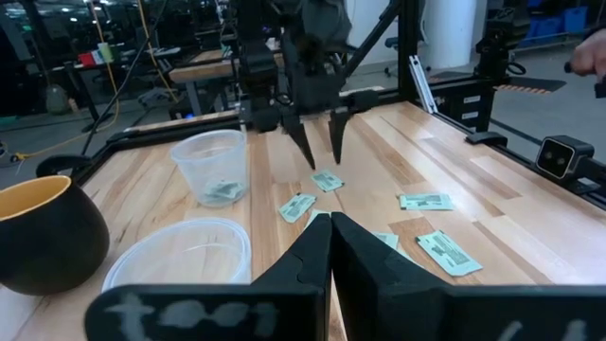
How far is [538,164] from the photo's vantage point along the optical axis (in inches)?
16.32

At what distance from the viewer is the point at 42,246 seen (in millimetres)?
292

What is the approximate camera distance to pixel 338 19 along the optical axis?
0.369 metres

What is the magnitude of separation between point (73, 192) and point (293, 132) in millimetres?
272

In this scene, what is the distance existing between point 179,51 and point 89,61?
1.089m

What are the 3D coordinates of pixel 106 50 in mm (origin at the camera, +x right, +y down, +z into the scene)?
(-2233, -1380, 3414)

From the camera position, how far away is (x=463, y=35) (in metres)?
3.987

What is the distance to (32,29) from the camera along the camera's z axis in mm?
3522

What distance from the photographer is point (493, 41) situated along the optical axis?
746 mm

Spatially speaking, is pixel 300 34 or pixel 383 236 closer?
pixel 383 236

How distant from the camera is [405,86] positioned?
76.4 cm

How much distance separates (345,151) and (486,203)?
0.255 m

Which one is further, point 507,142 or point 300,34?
point 507,142

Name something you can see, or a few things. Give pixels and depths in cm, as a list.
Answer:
- sachet (220,192): 43.9 cm

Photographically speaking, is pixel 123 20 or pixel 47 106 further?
pixel 47 106

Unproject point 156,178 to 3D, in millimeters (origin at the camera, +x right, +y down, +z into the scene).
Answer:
(-274, 10, 565)

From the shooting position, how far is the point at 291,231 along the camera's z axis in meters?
0.380

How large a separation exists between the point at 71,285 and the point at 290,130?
31.6 centimetres
